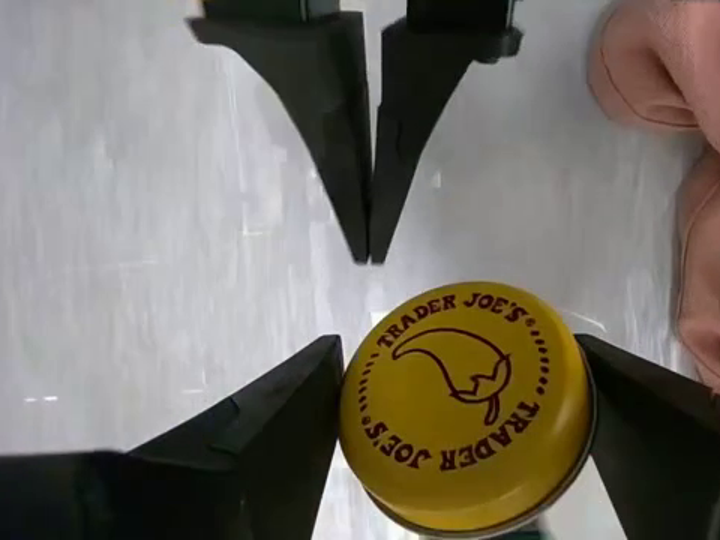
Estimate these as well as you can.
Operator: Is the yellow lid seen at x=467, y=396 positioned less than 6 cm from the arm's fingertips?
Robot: yep
